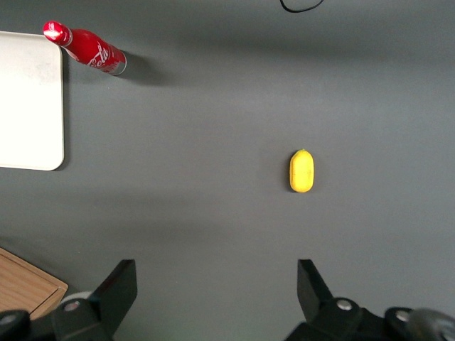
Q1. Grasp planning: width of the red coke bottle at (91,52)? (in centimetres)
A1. About 5.2 centimetres

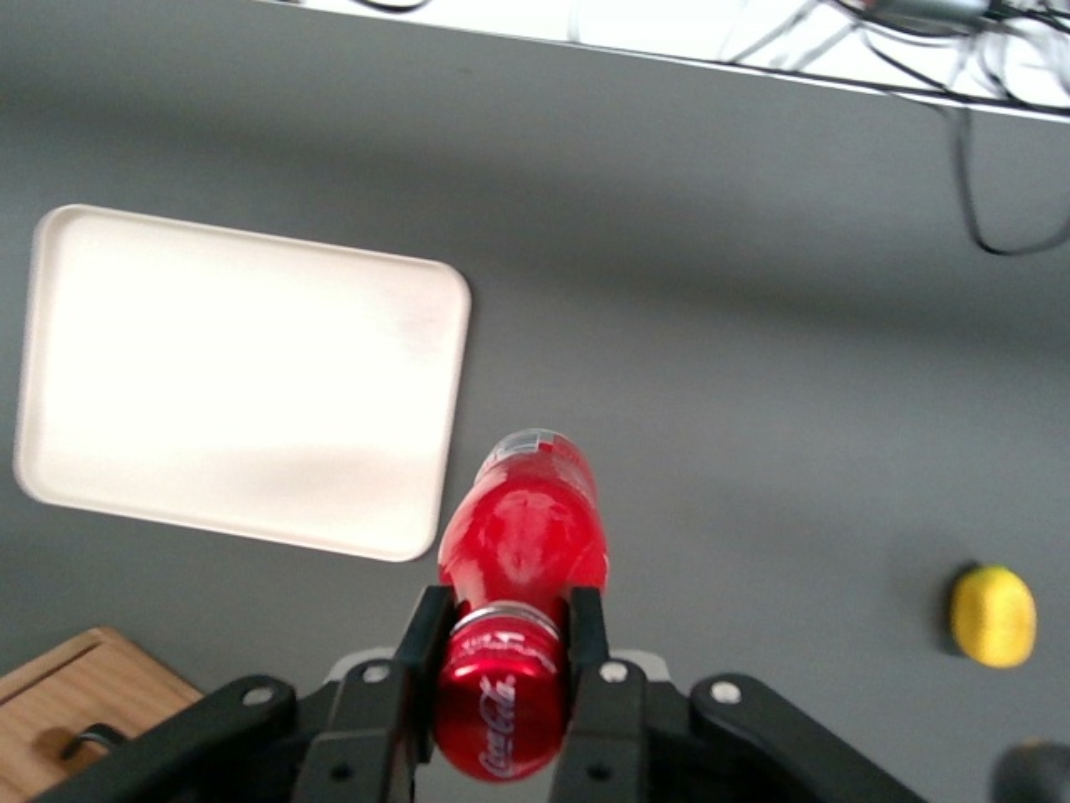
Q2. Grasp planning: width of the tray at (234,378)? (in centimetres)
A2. About 26.9 centimetres

